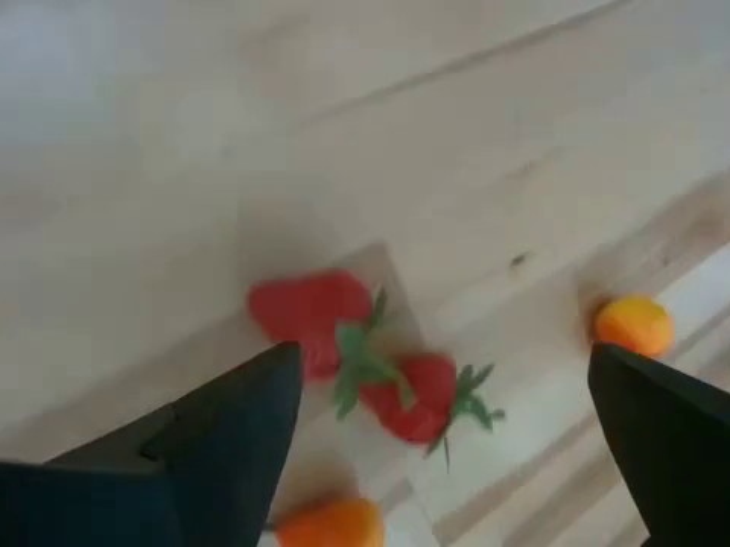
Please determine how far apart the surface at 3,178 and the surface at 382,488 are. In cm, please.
15.1 centimeters
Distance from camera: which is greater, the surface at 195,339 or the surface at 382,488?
the surface at 382,488
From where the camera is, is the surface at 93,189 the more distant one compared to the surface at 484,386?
no
